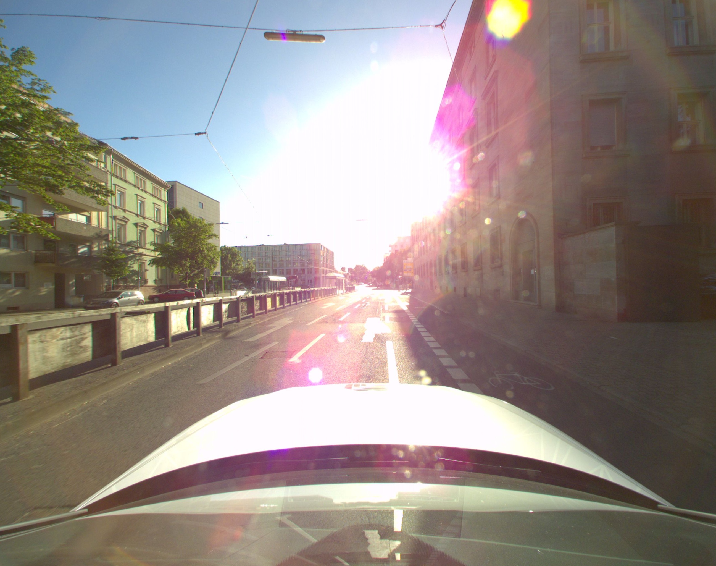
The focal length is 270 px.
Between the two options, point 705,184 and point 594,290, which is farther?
point 705,184

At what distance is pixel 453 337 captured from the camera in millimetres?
7543

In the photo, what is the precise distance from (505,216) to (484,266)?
440cm

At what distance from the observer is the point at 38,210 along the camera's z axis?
68.8ft

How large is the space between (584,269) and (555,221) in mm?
2335

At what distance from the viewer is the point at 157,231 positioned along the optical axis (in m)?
35.9

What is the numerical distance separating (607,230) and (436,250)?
2767 cm

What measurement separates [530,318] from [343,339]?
7683 millimetres

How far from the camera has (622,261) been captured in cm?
855

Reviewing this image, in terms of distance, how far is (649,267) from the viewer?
330 inches

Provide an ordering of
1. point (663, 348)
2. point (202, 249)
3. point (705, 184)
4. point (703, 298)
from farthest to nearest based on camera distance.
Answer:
point (202, 249)
point (705, 184)
point (703, 298)
point (663, 348)

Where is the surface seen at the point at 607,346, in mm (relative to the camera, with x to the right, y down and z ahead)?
(5419, 1417, 5941)

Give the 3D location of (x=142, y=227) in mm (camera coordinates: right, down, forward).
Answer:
(-27178, -6620, 33049)

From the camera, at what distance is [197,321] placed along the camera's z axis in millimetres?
7603

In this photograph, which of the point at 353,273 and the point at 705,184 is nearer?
the point at 705,184

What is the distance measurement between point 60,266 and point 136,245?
12.0 meters

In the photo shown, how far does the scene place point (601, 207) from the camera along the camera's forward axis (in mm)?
11200

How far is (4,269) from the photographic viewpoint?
731 inches

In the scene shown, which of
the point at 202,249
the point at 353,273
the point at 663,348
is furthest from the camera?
the point at 353,273

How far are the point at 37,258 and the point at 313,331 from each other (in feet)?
86.7

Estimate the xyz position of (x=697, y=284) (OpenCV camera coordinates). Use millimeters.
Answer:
(10321, 88, 8266)

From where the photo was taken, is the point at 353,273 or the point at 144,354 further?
the point at 353,273

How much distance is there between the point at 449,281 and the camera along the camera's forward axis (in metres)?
29.2
